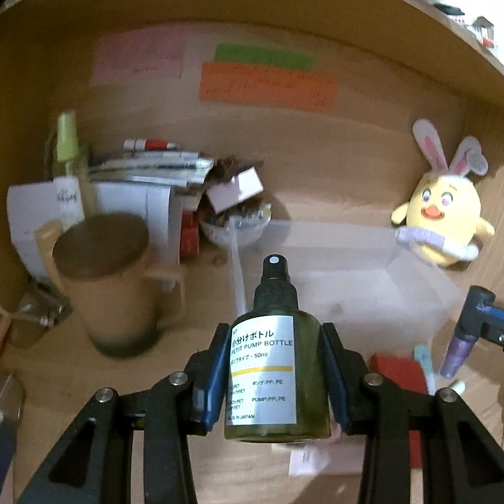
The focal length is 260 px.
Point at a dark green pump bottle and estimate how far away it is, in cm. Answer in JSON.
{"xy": [275, 397], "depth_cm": 7.5}
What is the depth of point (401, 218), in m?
0.48
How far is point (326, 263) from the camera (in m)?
0.37
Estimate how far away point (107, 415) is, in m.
0.05
